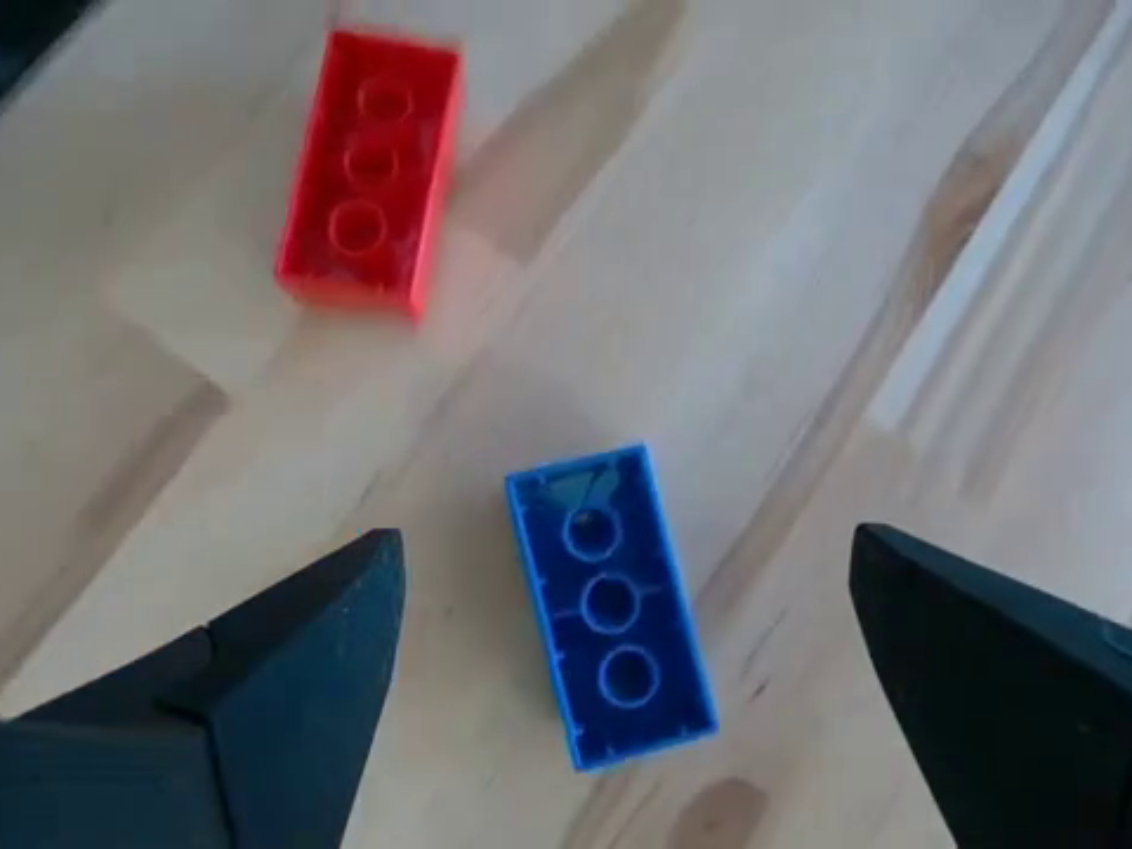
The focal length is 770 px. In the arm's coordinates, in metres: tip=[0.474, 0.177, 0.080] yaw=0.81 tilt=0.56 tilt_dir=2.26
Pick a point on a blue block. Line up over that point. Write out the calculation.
Blue block: pixel (609, 604)
Where the gripper would land: (593, 566)
Gap right in the image ~ 0.004 m
Gap up in the image ~ -0.009 m
Image right, in the arm's axes = (cos(yaw), sin(yaw)) = (cos(0.81), sin(0.81)) = (0.689, 0.724)
Image up, in the arm's axes = (-sin(yaw), cos(yaw)) = (-0.724, 0.689)
Move = gap right * image right + gap up * image up = 0.004 * (0.689, 0.724) + (-0.009) * (-0.724, 0.689) = (0.009, -0.003) m
Goal = tip + move = (0.474, 0.177) + (0.009, -0.003) = (0.483, 0.174) m
Length of the move = sqrt(0.009**2 + (-0.003)**2) = 0.009 m
Lined up to begin with (within 0.02 m)? 0.009 < 0.02, so yes
